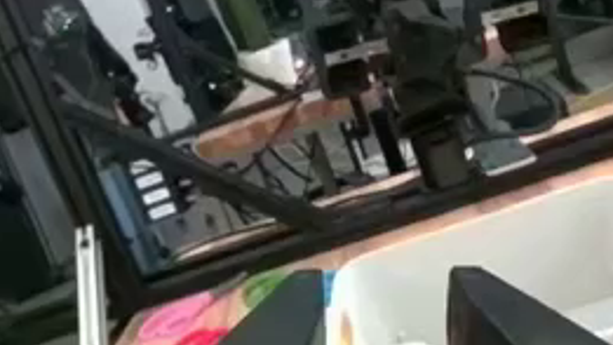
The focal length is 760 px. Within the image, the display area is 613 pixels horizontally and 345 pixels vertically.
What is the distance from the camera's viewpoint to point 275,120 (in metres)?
1.358

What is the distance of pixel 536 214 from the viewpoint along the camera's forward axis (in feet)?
1.596

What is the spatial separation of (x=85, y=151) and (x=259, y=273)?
21.5cm

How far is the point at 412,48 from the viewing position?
570 mm

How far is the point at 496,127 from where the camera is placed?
799mm

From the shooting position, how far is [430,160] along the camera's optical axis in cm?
74.7

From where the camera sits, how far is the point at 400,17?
563 mm

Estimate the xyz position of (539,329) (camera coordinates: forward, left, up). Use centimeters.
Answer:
(8.4, -2.6, -1.7)

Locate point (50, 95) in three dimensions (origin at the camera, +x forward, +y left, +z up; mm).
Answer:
(760, 250, 76)

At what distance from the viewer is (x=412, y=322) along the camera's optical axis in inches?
19.65

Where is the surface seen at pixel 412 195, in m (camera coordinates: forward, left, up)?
(0.772, -0.107, -0.024)

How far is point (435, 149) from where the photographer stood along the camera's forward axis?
2.440 feet

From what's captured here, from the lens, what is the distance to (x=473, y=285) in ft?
0.328

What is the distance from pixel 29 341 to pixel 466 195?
0.485m
